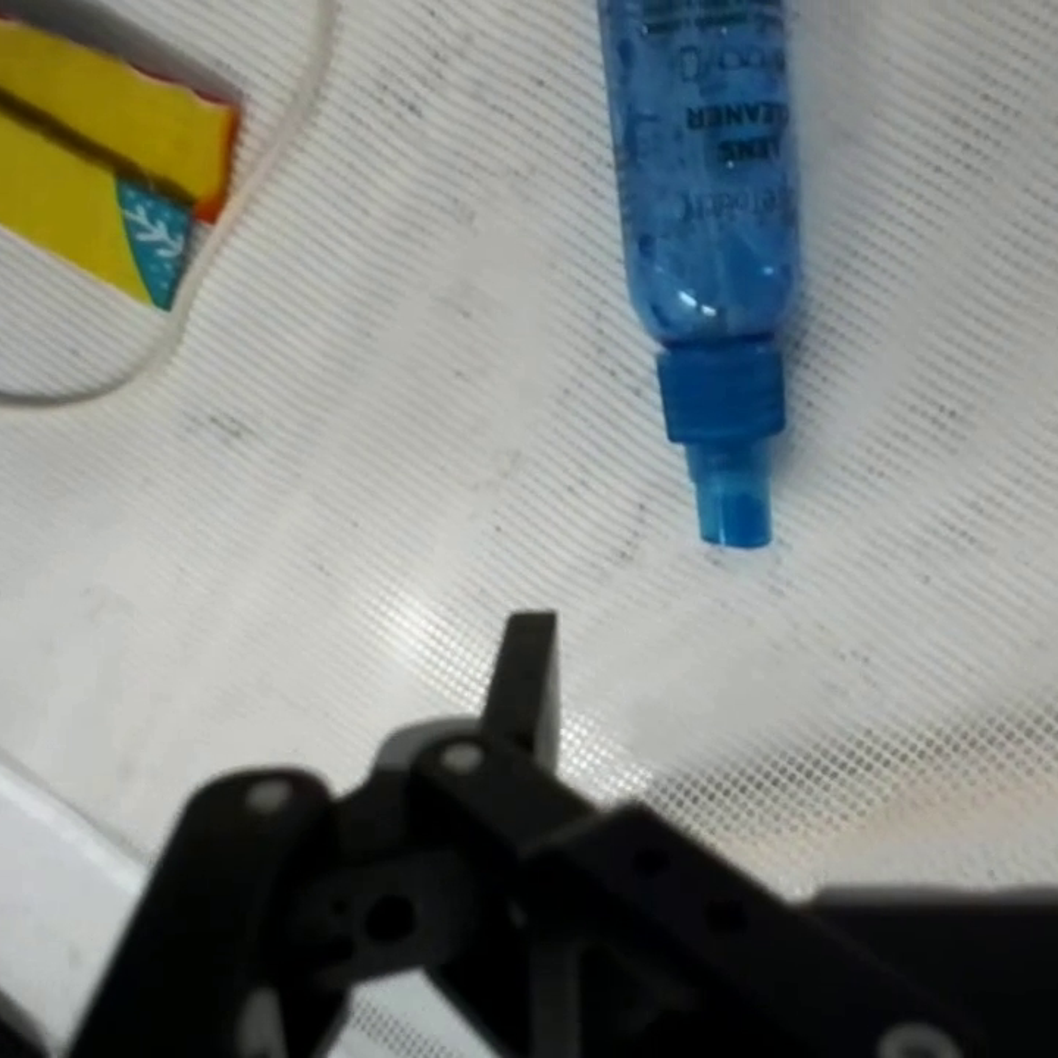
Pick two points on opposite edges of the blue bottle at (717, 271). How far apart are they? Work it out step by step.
Physical size ≈ 3.0 cm
Opposite edges: (628, 277), (798, 266)
Apparent size = sqrt((798 - 628)^2 + (277 - 266)^2) = 170 px
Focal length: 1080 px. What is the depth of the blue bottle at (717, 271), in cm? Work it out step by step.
Distance = focal length * physical size / apparent size = 1080 * 3.0 / 170 = 19.1 cm
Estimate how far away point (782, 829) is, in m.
0.233
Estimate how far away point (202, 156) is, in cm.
22.2
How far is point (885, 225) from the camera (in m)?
0.199
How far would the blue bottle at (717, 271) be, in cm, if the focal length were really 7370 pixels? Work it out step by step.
Distance = focal length * physical size / apparent size = 7370 * 3.0 / 170 = 130.1 cm
